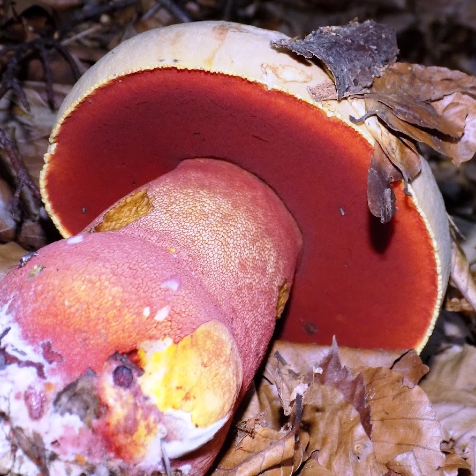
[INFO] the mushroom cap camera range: 286 millimetres
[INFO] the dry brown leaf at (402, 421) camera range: 303 millimetres
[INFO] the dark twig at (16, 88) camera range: 352 millimetres
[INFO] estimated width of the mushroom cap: 132 millimetres
